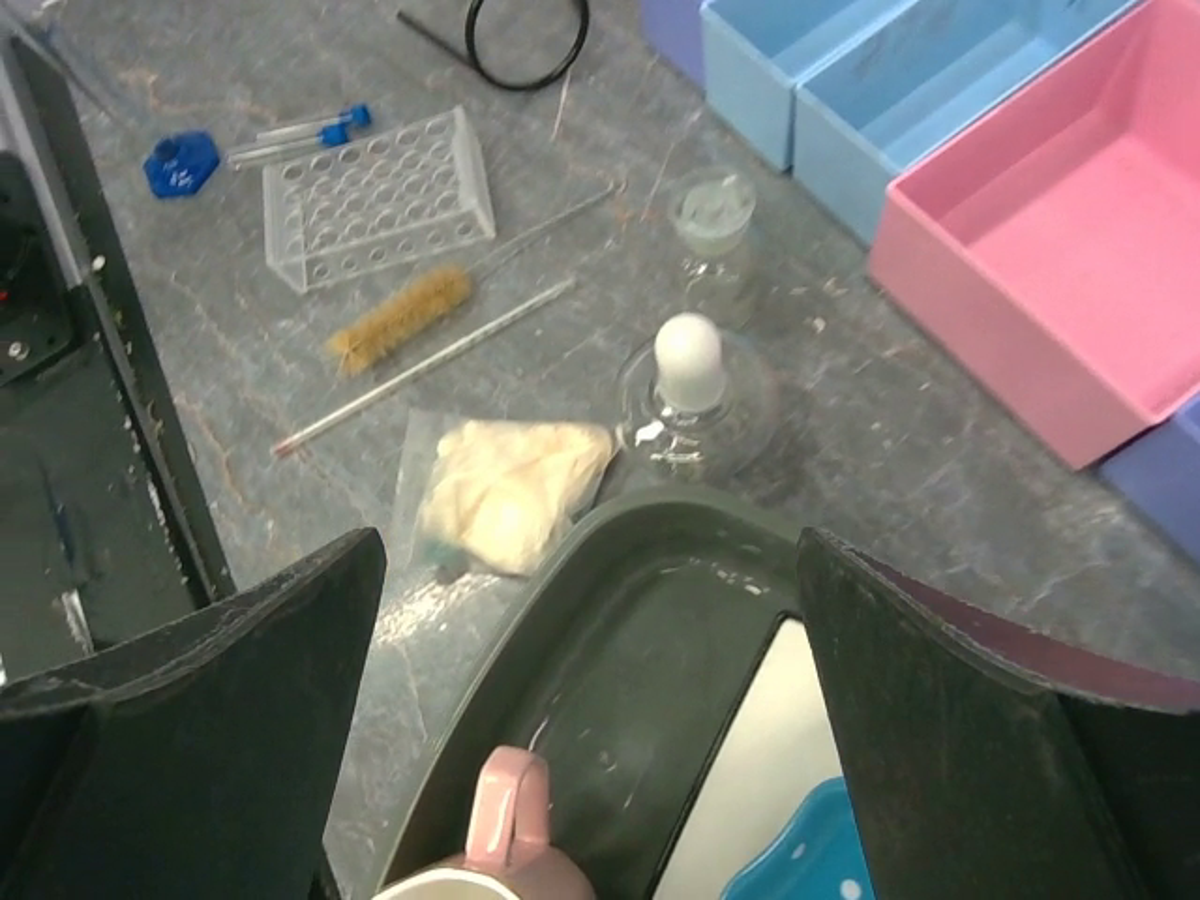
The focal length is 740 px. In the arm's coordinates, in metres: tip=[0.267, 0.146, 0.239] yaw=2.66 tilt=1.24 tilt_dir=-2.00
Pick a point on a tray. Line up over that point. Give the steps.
Tray: at (619, 675)
Where the gripper would land: (659, 658)
Offset right in the picture ≈ -0.019 m
Offset up in the picture ≈ -0.007 m
Picture right, in the arm's axes = (cos(yaw), sin(yaw)) = (cos(2.66), sin(2.66)) = (-0.886, 0.463)
Picture up, in the arm's axes = (-sin(yaw), cos(yaw)) = (-0.463, -0.886)
Move = offset right * picture right + offset up * picture up = -0.019 * (-0.886, 0.463) + (-0.007) * (-0.463, -0.886) = (0.020, -0.003) m
Goal = tip + move = (0.267, 0.146) + (0.020, -0.003) = (0.287, 0.143) m
Length of the move = sqrt(0.020^2 + (-0.003)^2) = 0.02022 m
Lined up before moving (within 0.02 m)? 0.02022 >= 0.02, so no
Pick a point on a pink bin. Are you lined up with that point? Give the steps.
Pink bin: at (1039, 244)
Where the gripper would land: (659, 658)
Offset right in the picture ≈ 0.209 m
Offset up in the picture ≈ 0.205 m
Picture right, in the arm's axes = (cos(yaw), sin(yaw)) = (cos(2.66), sin(2.66)) = (-0.886, 0.463)
Picture up, in the arm's axes = (-sin(yaw), cos(yaw)) = (-0.463, -0.886)
Move = offset right * picture right + offset up * picture up = 0.209 * (-0.886, 0.463) + 0.205 * (-0.463, -0.886) = (-0.280, -0.085) m
Goal = tip + move = (0.267, 0.146) + (-0.280, -0.085) = (-0.013, 0.061) m
Length of the move = sqrt((-0.280)^2 + (-0.085)^2) = 0.293 m
Lined up (within 0.02 m)? 0.293 >= 0.02, so no
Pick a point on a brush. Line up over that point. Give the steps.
Brush: at (439, 291)
Where the gripper would land: (659, 658)
Offset right in the picture ≈ -0.119 m
Offset up in the picture ≈ 0.208 m
Picture right, in the arm's axes = (cos(yaw), sin(yaw)) = (cos(2.66), sin(2.66)) = (-0.886, 0.463)
Picture up, in the arm's axes = (-sin(yaw), cos(yaw)) = (-0.463, -0.886)
Move = offset right * picture right + offset up * picture up = -0.119 * (-0.886, 0.463) + 0.208 * (-0.463, -0.886) = (0.009, -0.239) m
Goal = tip + move = (0.267, 0.146) + (0.009, -0.239) = (0.276, -0.093) m
Length of the move = sqrt(0.009^2 + (-0.239)^2) = 0.239 m
Lined up before moving (within 0.02 m)? 0.239 >= 0.02, so no
